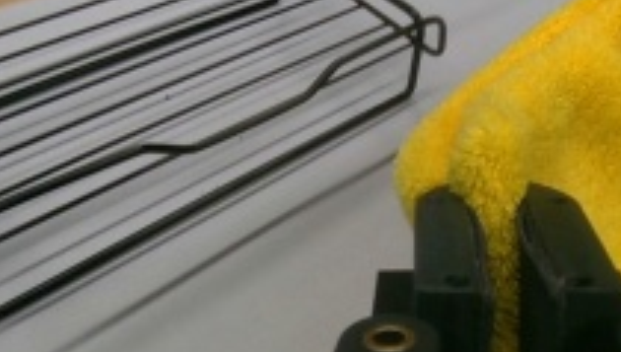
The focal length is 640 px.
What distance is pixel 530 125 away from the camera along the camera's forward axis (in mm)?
115

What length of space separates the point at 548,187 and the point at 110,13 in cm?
30.4

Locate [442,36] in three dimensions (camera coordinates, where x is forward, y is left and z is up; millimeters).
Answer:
(295, -62, 65)

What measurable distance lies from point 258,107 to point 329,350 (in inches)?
5.13

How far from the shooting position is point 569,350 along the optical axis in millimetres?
72

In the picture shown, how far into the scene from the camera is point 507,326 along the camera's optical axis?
0.299 ft

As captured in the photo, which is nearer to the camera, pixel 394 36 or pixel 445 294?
pixel 445 294

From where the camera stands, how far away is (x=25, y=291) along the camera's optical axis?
0.236 m

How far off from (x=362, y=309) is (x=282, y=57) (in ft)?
0.507

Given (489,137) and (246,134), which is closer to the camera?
(489,137)

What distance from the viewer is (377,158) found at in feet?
0.924

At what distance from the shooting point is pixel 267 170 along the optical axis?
0.906 ft

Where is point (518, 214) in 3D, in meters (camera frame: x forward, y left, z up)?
(0.098, -0.033, -0.006)

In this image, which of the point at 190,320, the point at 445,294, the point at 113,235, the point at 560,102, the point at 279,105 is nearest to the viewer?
the point at 445,294

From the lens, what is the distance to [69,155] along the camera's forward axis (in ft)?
0.941

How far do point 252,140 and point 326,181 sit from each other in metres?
0.041

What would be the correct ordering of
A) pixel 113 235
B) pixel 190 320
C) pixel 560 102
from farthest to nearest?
pixel 113 235, pixel 190 320, pixel 560 102

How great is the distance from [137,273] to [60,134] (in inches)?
3.42

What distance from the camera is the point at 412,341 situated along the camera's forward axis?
7.1cm

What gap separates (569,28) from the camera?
15.1 cm

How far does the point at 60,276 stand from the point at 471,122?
0.583 feet

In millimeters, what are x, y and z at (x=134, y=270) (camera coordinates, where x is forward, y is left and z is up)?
(244, 61, -34)

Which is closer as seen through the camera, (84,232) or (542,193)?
(542,193)
